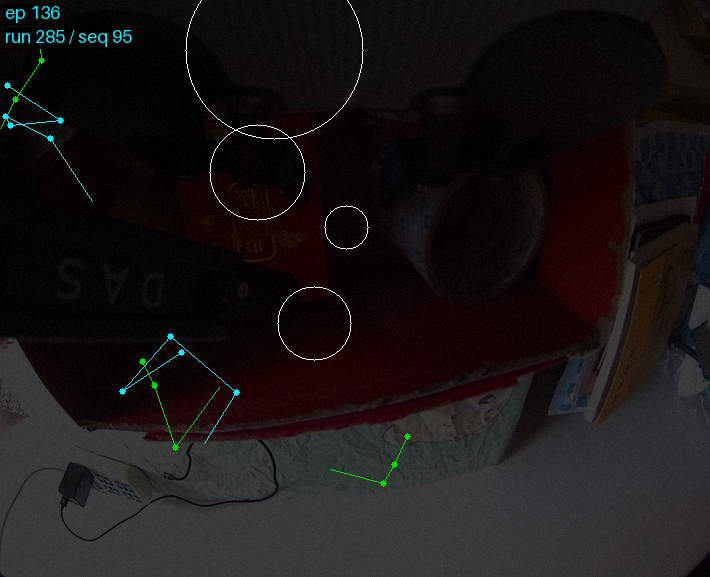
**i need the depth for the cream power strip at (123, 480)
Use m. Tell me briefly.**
Estimated at 0.358 m.

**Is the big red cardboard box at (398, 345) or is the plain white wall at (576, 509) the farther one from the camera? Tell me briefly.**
My answer is the plain white wall.

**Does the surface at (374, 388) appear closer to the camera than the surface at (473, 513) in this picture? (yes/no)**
Yes.

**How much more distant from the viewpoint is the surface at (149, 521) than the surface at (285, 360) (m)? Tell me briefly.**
Close to 0.226 m.

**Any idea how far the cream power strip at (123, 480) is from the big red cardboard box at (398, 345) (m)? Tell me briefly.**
It's about 0.503 m.

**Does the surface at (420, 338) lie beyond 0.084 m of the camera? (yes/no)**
Yes.

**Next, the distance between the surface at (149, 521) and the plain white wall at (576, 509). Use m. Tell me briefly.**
They're about 0.699 m apart.

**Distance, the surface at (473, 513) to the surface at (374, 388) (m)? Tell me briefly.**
My estimate is 0.406 m.

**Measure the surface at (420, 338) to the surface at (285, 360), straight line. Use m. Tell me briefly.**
I get 0.069 m.

